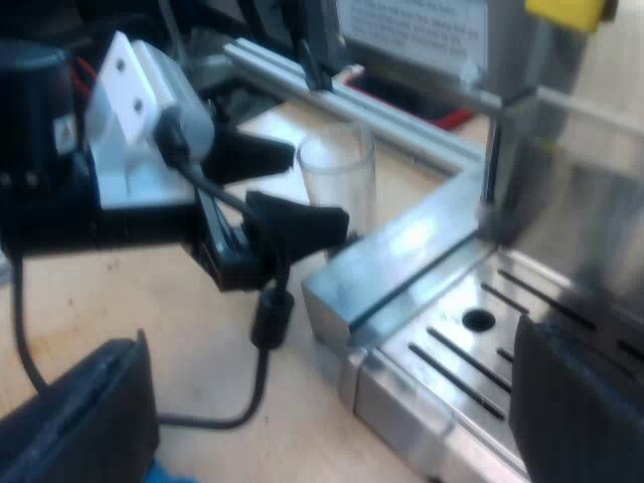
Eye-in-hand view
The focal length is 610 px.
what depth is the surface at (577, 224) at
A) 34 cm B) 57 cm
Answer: A)
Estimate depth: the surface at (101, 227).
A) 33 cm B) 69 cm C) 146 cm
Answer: A)
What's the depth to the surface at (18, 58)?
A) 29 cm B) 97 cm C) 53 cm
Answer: A)
